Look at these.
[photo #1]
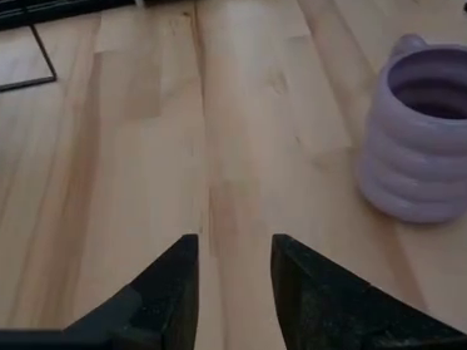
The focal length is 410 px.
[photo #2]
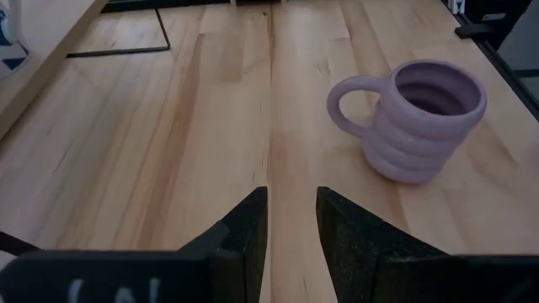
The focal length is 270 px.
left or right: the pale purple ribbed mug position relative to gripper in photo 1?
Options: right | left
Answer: right
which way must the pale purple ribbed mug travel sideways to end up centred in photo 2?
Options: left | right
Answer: left
